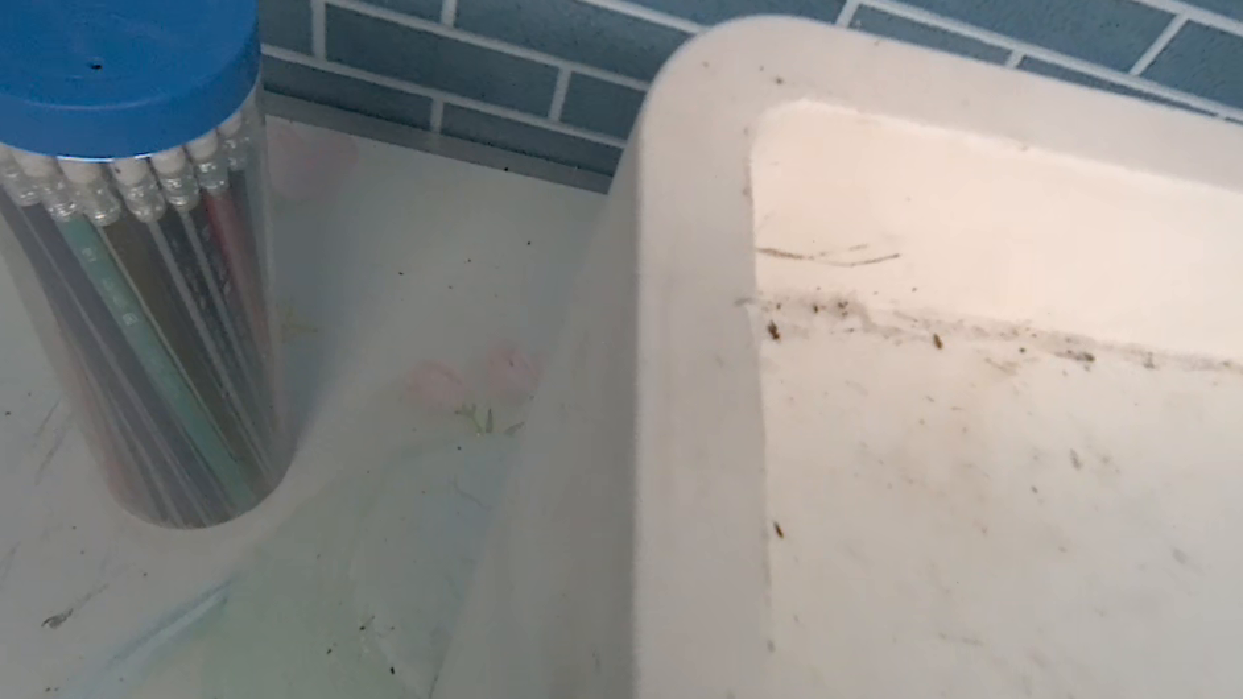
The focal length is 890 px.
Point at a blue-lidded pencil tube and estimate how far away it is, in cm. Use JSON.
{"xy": [75, 3], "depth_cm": 19.1}
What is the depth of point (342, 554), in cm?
34.2
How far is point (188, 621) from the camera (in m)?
0.32
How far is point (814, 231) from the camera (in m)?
0.14
